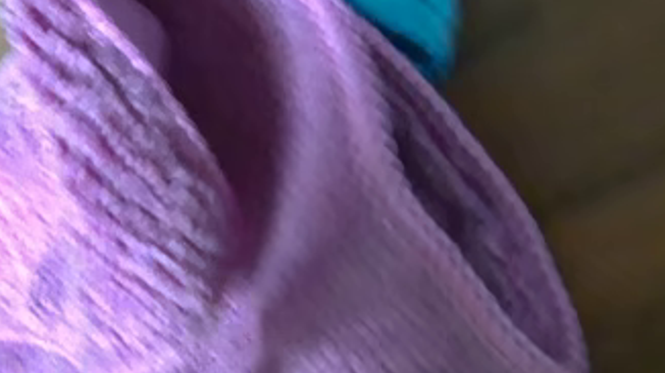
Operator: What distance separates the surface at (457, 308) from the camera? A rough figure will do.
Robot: Roughly 9 centimeters.
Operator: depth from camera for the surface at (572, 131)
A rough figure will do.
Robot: Roughly 10 centimeters.
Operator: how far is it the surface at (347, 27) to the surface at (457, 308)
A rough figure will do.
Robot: Roughly 4 centimeters.
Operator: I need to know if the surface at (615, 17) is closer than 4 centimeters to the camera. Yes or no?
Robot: No.
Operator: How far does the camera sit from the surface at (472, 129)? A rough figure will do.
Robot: Roughly 11 centimeters.
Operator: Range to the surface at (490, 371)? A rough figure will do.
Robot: Roughly 9 centimeters.
